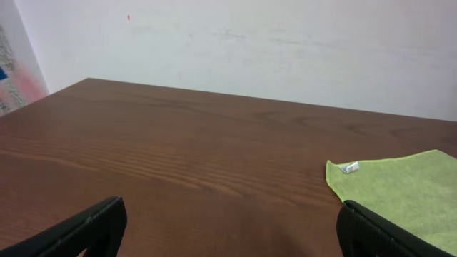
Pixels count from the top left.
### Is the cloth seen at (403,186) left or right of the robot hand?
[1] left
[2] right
2

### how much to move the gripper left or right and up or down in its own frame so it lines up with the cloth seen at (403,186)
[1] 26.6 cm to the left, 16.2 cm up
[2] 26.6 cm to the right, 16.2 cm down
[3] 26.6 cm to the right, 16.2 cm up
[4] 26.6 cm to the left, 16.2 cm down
2

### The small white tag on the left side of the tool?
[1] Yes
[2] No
2

